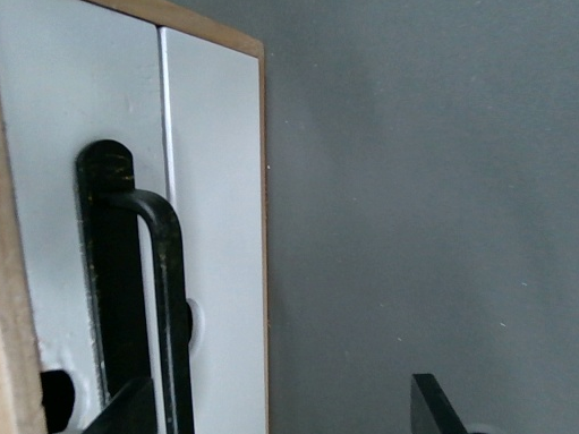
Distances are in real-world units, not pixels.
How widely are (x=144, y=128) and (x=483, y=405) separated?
0.289 m

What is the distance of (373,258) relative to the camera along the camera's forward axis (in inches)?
12.47

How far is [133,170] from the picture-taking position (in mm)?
202

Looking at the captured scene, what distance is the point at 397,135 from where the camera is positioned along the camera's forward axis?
0.295 meters

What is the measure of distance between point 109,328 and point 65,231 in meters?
0.048

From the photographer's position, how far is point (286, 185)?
13.10 inches

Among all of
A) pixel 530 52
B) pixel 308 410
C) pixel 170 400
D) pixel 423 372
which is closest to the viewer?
pixel 170 400

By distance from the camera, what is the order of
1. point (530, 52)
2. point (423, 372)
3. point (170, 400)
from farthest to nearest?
point (423, 372) → point (530, 52) → point (170, 400)

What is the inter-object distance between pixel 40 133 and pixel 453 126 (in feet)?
0.755

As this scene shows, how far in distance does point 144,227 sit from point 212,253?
64 millimetres

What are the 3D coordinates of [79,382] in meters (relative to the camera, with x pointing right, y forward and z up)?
(-0.088, 0.186, -0.070)

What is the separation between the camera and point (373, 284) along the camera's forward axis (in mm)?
320

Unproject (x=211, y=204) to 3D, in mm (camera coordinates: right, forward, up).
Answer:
(-46, 263, 7)

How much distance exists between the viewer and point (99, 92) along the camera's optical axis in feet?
0.611

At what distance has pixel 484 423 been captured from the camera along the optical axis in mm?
306

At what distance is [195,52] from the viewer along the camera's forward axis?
0.243m

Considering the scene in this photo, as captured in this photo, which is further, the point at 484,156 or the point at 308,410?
the point at 308,410

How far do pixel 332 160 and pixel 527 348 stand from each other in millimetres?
187

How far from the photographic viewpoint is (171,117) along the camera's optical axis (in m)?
0.227

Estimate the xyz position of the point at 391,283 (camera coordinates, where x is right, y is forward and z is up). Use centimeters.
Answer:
(7.4, 31.5, -4.9)

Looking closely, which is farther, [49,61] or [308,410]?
[308,410]

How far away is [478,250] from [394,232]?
0.188 ft

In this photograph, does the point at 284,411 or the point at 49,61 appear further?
the point at 284,411
